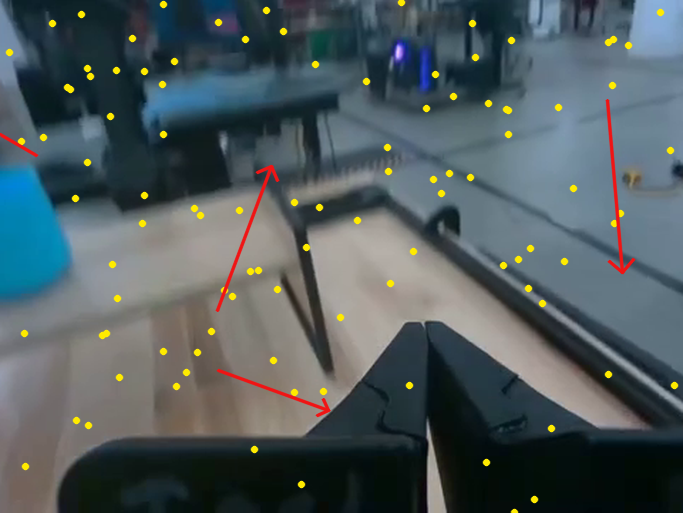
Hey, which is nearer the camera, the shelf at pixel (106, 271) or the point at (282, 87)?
Between the shelf at pixel (106, 271) and the point at (282, 87), the one that comes first in depth is the shelf at pixel (106, 271).
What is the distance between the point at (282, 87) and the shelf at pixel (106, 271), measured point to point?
The straight-line distance between the point at (282, 87) and the shelf at pixel (106, 271) is 0.819m.
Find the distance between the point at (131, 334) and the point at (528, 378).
Between the point at (131, 334) and the point at (528, 378), the distance is 0.478m.
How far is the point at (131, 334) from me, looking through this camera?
The point at (131, 334) appears at a camera distance of 0.602m.
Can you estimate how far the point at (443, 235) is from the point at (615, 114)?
Going straight from the point at (615, 114) to the point at (443, 235) covers 3.867m.
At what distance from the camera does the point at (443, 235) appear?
Looking through the camera, the point at (443, 235) is about 0.681m away.
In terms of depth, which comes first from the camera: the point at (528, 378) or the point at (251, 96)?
Checking the point at (528, 378) against the point at (251, 96), the one with less depth is the point at (528, 378).
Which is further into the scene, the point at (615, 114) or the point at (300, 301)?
Ranking the point at (615, 114) and the point at (300, 301) by depth, the farther comes out as the point at (615, 114).
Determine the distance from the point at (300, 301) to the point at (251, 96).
The distance from the point at (300, 301) to the point at (251, 96) is 0.652m.
